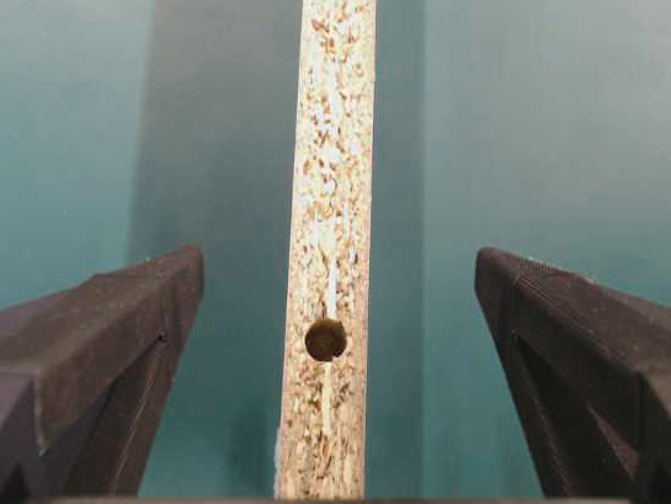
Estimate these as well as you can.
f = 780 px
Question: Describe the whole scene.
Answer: A long, speckled tan piece of particleboard runs from the top to the bottom of the view, with a round hole in its lower half. A dark gripper finger is on each side of it, and neither is touching it. The background is a plain blue-green surface with soft shadows.

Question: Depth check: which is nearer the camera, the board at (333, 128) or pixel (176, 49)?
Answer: board at (333, 128)

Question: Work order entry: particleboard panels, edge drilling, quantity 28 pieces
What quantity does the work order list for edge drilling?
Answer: 28 pieces

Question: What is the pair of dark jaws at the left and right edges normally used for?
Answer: They are used to grip and hold objects.

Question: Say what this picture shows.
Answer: A narrow strip of particleboard with a round hole in it is seen between two dark gripper fingers, against a teal surface.

